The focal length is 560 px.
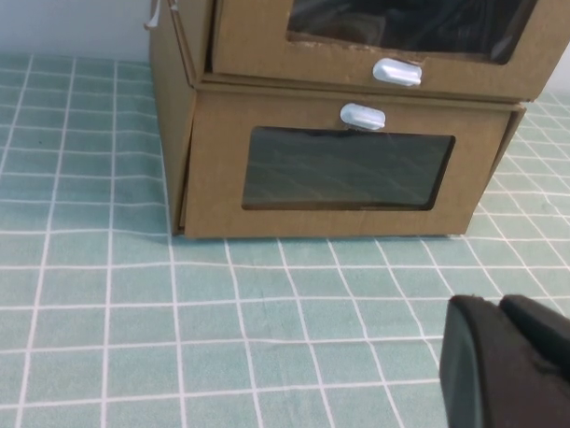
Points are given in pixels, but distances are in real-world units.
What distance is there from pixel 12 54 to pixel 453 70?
1.622 ft

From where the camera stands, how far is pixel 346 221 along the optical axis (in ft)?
1.632

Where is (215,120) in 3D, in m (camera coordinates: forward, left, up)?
(0.409, 0.050, 0.068)

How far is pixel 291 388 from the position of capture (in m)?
0.381

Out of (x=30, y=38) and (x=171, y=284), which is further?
(x=30, y=38)

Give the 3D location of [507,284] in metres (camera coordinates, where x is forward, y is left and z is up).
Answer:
(0.514, -0.199, -0.063)

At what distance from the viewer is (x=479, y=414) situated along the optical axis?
3.01 inches

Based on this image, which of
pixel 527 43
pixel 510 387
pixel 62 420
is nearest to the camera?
pixel 510 387

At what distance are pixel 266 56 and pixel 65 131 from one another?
264 mm

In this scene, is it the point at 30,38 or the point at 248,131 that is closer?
the point at 248,131

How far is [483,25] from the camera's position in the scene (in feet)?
1.385

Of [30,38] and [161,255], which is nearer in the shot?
[161,255]

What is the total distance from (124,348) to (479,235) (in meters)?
0.359

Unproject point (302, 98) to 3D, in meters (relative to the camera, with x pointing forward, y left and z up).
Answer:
(0.418, -0.013, 0.085)

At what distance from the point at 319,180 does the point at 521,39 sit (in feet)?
0.608

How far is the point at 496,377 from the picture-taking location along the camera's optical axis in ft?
0.277

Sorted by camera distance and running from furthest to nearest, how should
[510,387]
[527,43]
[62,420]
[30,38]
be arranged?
1. [30,38]
2. [527,43]
3. [62,420]
4. [510,387]

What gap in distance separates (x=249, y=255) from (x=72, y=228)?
0.144m

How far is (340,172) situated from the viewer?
47.4 cm

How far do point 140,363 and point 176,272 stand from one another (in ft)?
0.283

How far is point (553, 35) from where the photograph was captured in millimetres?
436

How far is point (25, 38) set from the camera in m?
0.654

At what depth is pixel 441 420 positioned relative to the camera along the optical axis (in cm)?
38.7
